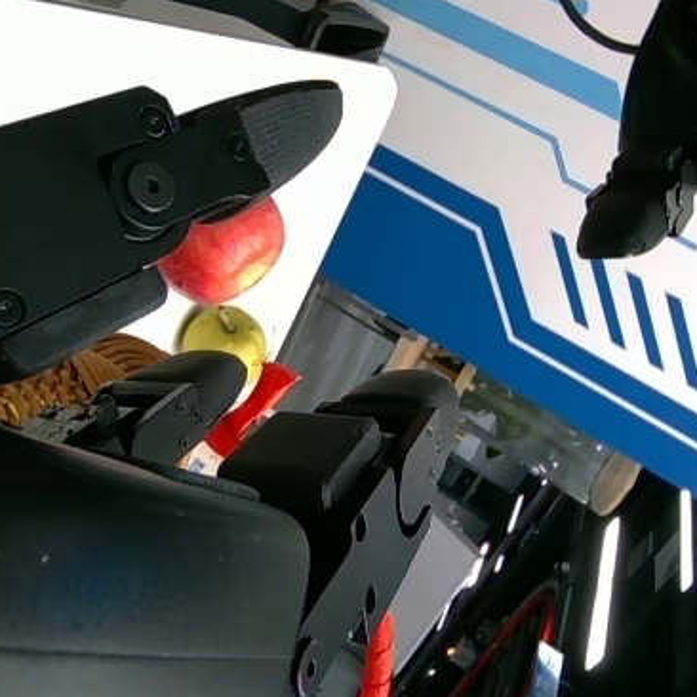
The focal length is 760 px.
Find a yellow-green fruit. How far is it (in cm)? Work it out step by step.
Pixel: (223, 330)
Edges: (191, 319), (265, 355)
Size in the image = sqrt((265 - 191)^2 + (355 - 319)^2) = 82 px
Actual size: about 6.1 cm
Depth = focal length * actual size / size in the image = 760 * 6.1 / 82 = 56.5 cm
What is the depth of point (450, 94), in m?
1.021
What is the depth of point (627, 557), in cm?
382.2
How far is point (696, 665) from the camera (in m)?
3.022
